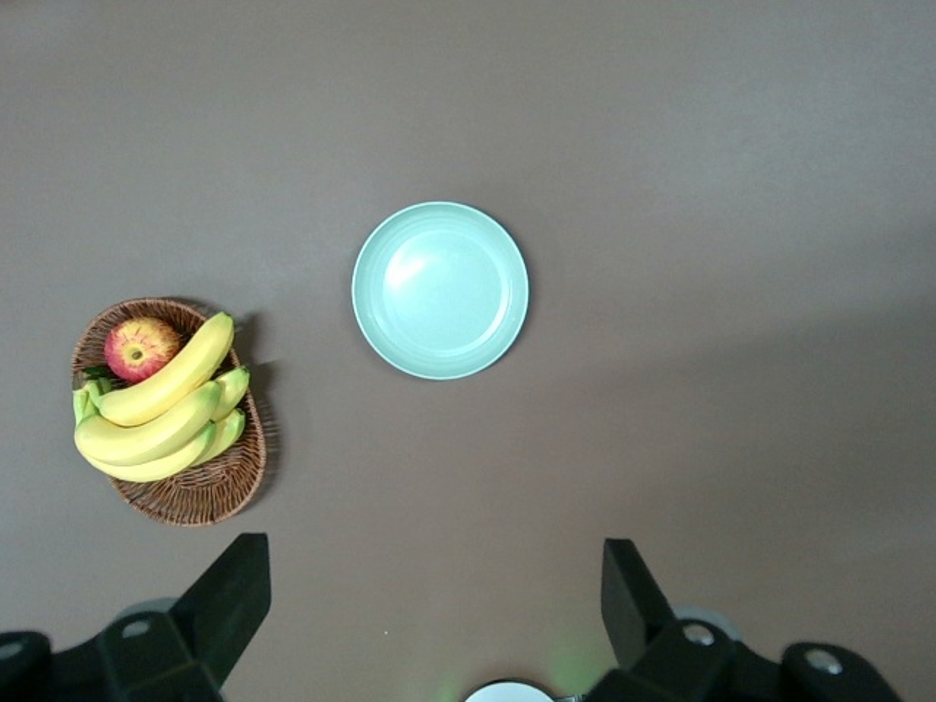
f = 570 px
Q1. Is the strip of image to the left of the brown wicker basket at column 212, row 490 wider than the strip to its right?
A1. no

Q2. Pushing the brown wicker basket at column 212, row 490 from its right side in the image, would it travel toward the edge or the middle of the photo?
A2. the edge

